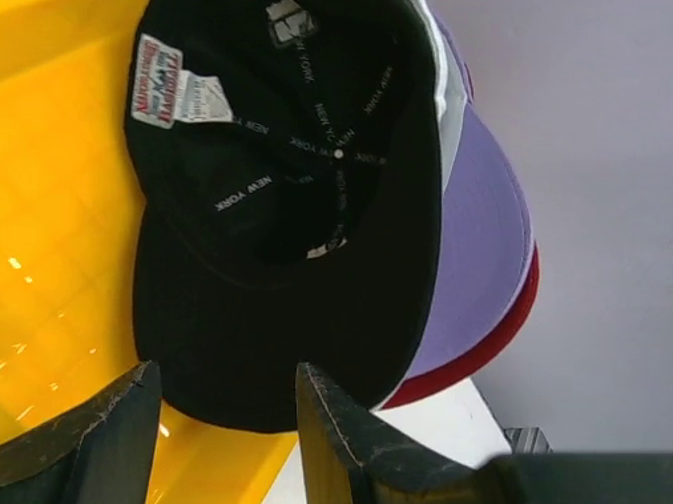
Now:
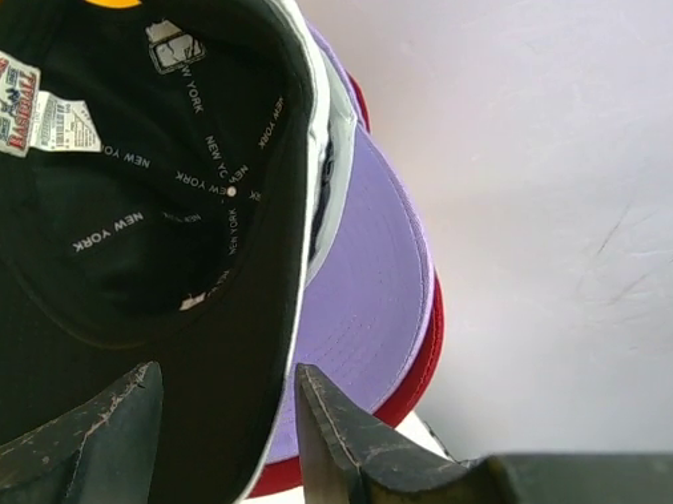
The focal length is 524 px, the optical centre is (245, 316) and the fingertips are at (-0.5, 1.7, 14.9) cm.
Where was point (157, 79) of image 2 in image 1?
[273, 52]
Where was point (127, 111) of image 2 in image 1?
[249, 83]
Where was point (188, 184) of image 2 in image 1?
[301, 148]
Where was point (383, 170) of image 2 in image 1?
[491, 144]
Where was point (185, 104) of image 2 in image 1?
[297, 74]
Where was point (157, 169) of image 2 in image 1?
[274, 135]
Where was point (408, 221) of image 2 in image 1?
[514, 192]
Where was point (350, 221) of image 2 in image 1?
[455, 187]
